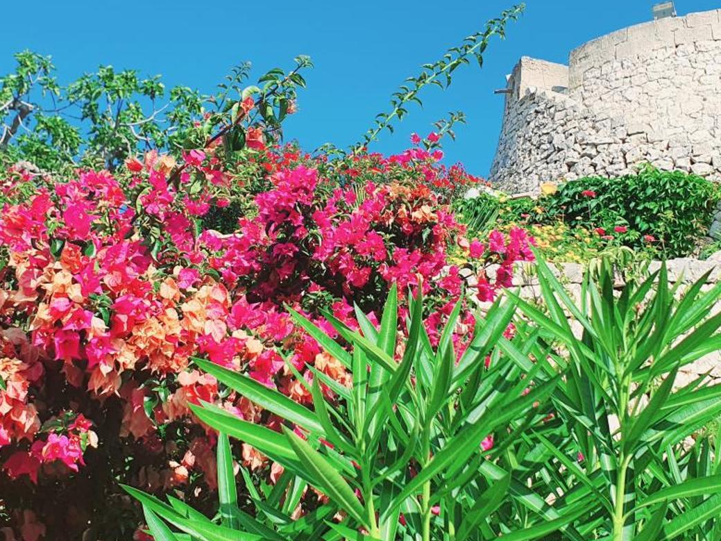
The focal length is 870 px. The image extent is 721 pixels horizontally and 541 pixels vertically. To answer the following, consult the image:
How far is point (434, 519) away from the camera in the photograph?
1254 millimetres

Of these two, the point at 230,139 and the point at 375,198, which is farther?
the point at 375,198

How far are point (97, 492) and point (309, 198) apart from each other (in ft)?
3.86

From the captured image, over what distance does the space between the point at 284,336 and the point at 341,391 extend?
48.4 inches

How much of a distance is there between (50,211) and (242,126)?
642mm

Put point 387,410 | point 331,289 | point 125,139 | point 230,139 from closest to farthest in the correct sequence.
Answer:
1. point 387,410
2. point 230,139
3. point 331,289
4. point 125,139

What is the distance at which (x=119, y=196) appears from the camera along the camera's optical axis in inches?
105

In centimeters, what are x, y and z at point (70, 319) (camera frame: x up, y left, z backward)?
(-11, 67, -205)

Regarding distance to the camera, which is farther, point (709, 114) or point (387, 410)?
point (709, 114)

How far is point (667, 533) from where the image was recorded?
3.55 ft

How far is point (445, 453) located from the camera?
3.34 ft

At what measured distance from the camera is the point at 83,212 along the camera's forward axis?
2.33 metres

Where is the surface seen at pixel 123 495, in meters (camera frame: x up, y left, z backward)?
(-0.64, 0.68, -2.52)

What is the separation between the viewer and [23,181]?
3250mm

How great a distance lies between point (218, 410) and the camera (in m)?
1.16

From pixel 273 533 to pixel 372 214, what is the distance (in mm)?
2100

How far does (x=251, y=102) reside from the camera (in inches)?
106

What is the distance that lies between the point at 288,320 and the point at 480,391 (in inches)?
54.5

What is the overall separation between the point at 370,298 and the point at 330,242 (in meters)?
0.34

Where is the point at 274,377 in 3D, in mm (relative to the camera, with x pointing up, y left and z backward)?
(-285, 229, -2342)

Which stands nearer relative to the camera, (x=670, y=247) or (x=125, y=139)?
(x=670, y=247)

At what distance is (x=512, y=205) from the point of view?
45.2 ft

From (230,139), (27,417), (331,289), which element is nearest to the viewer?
(27,417)
